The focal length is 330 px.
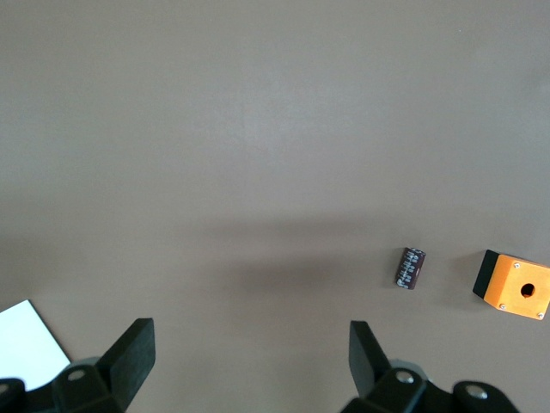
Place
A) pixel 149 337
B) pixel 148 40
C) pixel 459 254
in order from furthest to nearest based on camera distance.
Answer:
pixel 459 254 → pixel 148 40 → pixel 149 337

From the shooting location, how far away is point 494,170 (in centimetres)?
52.0

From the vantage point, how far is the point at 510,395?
0.57 metres

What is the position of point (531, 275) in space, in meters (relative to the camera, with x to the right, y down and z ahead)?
(0.370, 0.099, 0.478)

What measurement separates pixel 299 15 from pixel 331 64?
0.09 m

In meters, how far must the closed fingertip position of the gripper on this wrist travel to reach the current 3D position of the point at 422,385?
0.08

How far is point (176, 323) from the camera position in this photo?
1.842 ft

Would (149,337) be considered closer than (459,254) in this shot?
Yes

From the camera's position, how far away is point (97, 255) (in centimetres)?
54.7

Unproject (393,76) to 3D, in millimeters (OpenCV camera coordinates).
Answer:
(176, -200, 502)

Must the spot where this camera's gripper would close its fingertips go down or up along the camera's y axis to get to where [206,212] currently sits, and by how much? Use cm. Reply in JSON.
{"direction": "up", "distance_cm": 5.3}

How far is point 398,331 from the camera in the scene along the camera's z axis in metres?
0.56

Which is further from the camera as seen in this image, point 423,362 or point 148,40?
point 423,362

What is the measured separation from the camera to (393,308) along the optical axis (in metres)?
0.55

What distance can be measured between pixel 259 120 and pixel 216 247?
0.21 m

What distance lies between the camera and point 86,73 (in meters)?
0.51

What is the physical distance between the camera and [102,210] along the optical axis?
1.760ft

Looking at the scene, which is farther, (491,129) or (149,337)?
(491,129)

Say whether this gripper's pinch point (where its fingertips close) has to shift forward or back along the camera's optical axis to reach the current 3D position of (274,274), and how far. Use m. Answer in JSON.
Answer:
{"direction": "forward", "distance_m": 0.384}

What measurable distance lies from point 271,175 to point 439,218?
0.28 meters

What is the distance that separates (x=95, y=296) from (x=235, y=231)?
264mm

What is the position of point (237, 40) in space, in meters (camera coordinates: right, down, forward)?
(-0.060, -0.252, 0.497)

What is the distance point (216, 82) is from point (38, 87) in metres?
0.28

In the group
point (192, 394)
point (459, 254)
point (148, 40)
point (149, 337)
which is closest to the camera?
point (149, 337)

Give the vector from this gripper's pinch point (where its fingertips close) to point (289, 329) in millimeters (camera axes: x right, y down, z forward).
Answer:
(31, 146, 397)

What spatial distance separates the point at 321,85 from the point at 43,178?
1.530 feet

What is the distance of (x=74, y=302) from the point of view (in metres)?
0.56
